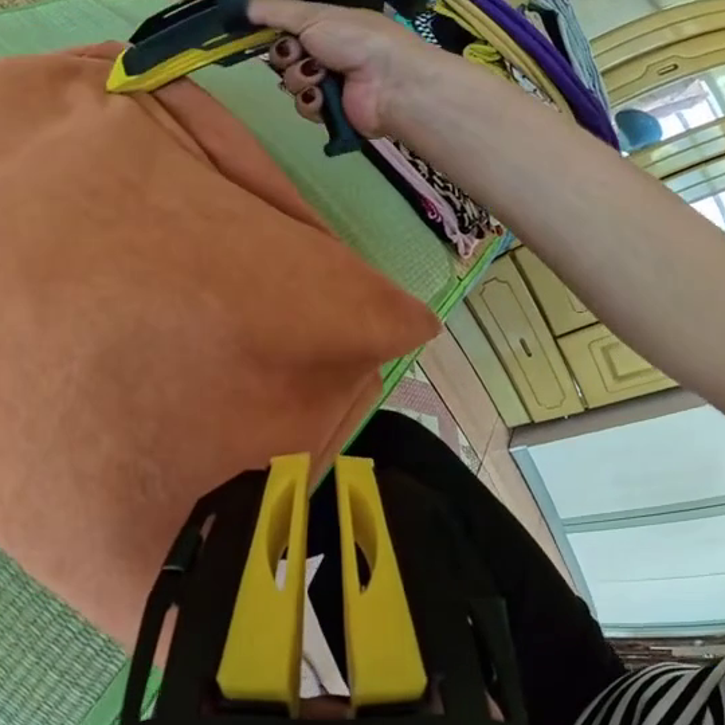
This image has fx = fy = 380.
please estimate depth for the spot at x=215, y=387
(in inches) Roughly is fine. 9 inches.
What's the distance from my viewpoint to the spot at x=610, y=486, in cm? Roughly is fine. 176 centimeters.
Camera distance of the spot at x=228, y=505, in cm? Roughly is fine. 9 centimeters.
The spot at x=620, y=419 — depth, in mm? 1609 millimeters.
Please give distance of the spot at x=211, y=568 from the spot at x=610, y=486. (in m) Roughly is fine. 2.27 meters.
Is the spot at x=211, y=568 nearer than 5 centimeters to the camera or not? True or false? False.
